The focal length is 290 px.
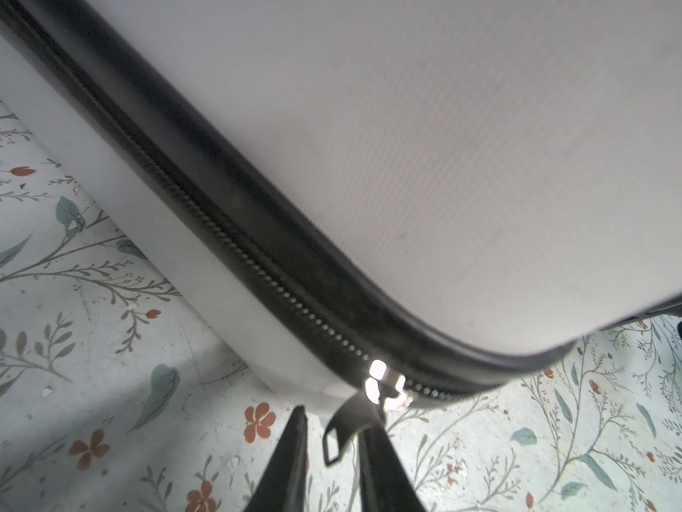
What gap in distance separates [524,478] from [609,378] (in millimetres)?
171

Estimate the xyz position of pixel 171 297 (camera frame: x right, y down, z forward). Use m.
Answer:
(-0.096, 0.022, 0.159)

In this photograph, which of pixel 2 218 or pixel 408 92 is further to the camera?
pixel 2 218

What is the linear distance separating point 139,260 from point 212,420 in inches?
3.69

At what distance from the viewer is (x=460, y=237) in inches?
1.89

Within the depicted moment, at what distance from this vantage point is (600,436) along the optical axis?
0.781ft

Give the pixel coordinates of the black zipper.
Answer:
[232, 248]

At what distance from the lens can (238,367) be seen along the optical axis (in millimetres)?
154

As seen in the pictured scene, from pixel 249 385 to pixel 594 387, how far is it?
1.006ft

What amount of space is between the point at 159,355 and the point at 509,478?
0.220 metres

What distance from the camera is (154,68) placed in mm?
63

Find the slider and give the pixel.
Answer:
(382, 390)

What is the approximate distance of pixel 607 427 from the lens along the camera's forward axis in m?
0.247

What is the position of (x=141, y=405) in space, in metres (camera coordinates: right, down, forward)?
(-0.092, 0.064, 0.128)

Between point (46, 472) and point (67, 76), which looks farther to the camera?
point (46, 472)

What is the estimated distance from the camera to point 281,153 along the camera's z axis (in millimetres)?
57

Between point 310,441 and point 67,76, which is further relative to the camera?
point 310,441

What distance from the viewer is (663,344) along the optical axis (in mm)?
368

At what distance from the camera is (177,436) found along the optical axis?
128 millimetres
